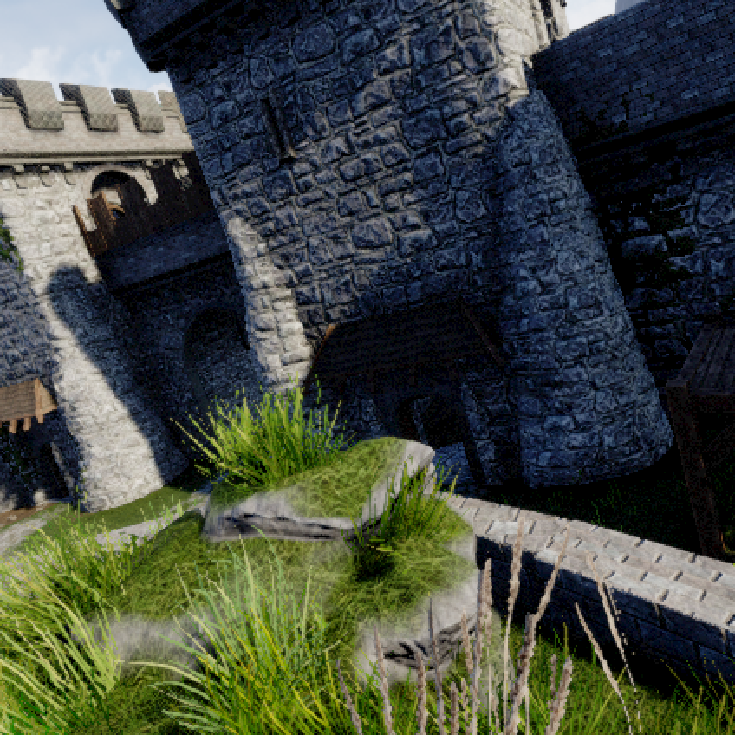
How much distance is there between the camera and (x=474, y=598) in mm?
3863

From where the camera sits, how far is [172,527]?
559 centimetres

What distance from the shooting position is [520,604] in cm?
446

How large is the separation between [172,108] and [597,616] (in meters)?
31.1

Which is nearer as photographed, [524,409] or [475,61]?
[475,61]

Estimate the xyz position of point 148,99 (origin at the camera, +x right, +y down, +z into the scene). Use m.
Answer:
(-10.31, -12.85, 26.71)

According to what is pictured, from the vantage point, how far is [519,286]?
12.7 meters

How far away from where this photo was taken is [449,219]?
13.4 m

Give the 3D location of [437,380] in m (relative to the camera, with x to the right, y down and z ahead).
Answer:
(2.01, 0.32, 15.32)

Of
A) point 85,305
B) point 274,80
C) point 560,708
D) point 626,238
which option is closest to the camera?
point 560,708

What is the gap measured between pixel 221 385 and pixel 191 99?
44.3ft

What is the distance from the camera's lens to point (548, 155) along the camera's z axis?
461 inches

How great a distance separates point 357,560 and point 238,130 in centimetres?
1448

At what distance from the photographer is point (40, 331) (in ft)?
77.9

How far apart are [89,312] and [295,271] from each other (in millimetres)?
12150

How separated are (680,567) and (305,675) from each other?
2.35 meters

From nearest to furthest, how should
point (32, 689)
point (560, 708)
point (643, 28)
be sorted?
point (560, 708) < point (32, 689) < point (643, 28)

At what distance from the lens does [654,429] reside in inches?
499

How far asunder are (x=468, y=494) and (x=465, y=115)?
979 centimetres

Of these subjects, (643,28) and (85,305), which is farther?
(85,305)

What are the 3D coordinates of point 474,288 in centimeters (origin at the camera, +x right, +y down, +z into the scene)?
(276, -203, 1378)

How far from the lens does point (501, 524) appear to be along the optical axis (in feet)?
15.0

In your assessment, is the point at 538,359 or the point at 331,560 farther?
the point at 538,359
